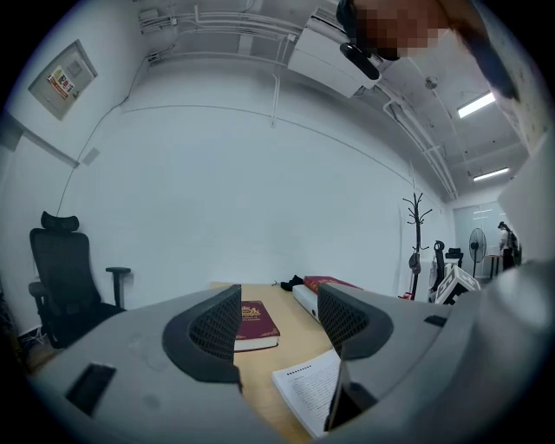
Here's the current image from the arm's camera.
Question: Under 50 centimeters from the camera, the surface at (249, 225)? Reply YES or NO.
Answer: NO

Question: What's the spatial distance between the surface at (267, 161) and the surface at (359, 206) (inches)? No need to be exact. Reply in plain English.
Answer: Between the surface at (267, 161) and the surface at (359, 206), the distance is 37 inches.

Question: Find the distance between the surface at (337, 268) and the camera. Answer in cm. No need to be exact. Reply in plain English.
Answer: Relative to the camera, the surface at (337, 268) sits at a depth of 101 centimeters.

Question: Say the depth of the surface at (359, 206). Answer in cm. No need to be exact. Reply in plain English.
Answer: The range from the camera to the surface at (359, 206) is 115 centimeters.

